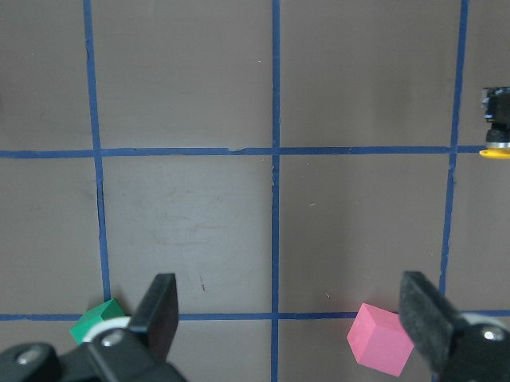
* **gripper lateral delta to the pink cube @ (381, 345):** Right by 13.4 centimetres
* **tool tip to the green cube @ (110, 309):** 42.9 centimetres
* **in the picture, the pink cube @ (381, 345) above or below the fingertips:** Below
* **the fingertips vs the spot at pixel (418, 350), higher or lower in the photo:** Higher
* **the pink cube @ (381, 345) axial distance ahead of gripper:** 27.6 centimetres
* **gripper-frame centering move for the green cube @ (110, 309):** Left by 22.4 centimetres, down by 19.4 centimetres
